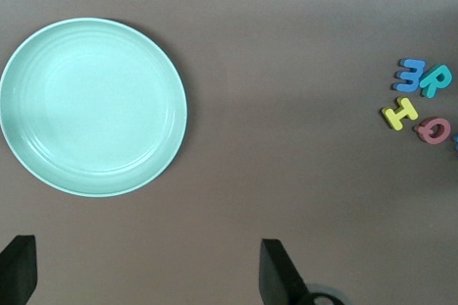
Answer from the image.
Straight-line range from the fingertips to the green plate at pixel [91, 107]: 11 in.
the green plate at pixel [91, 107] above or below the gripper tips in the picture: Above.
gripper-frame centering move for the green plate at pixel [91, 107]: Left 3 in and up 2 in.
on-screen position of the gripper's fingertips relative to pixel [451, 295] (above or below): Above.
